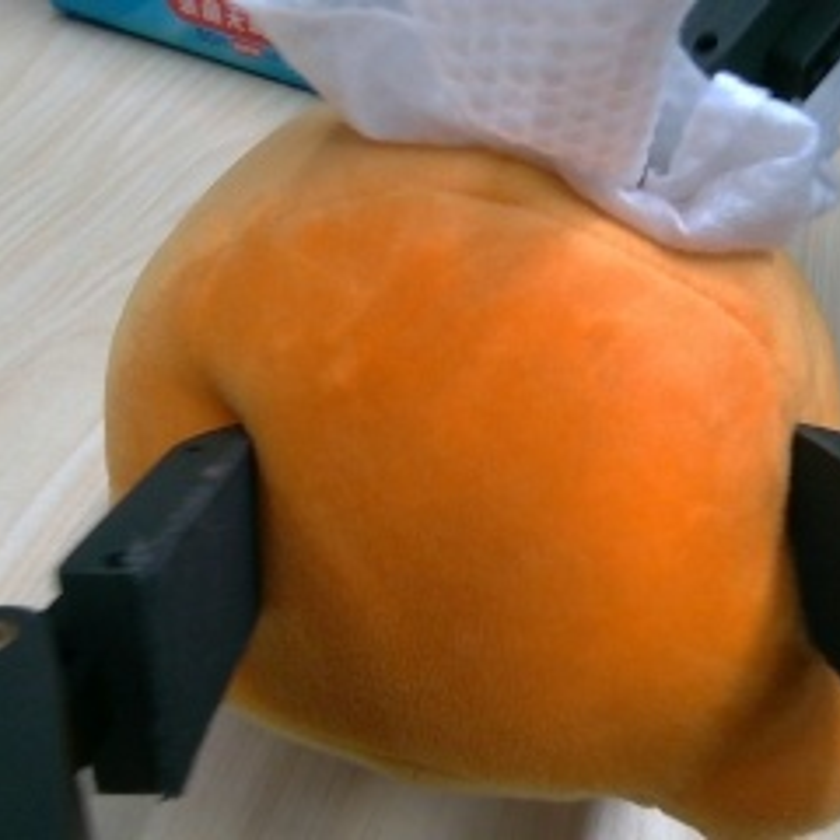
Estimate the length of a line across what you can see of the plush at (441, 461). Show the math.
Actual span ≈ 8.8 cm
Opposite edges: (110, 374), (790, 554)
Apparent span = √((790 - 110)² + (554 - 374)²) = 703 px
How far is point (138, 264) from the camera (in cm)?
22.9
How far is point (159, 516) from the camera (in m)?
0.070
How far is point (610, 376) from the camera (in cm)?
7.6
